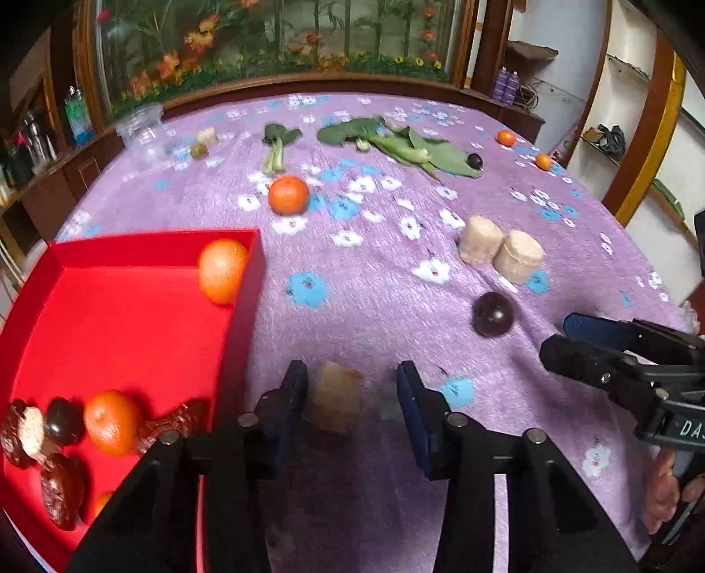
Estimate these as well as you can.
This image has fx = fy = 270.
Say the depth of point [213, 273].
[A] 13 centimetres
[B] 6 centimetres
[A]

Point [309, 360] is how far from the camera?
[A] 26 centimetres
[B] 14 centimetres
[B]

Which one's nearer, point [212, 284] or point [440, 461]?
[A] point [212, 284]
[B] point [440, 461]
[B]

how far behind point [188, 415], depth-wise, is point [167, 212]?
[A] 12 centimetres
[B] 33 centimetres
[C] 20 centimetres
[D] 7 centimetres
[A]

